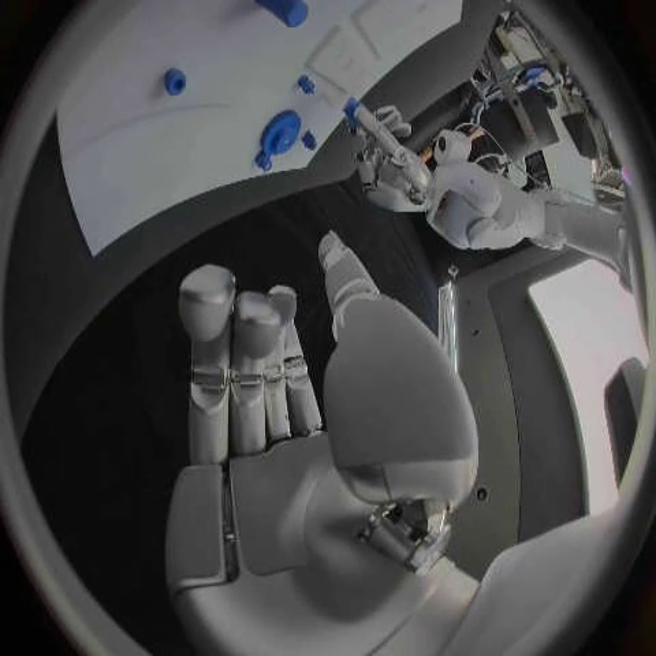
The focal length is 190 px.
1. quick q: pixel [193, 190] under 30 centimetres from the cam? Answer yes or no.
Yes.
2. Tell me the distance from the viewpoint to pixel [219, 140].
13.8 centimetres.
3. Is the distance from the camera to pixel [416, 279] smaller than the distance from the camera to pixel [474, 261]? Answer yes or no.
Yes.
4. Give the 3D distance separating pixel [248, 135] and pixel [474, 261].
341.9 centimetres.
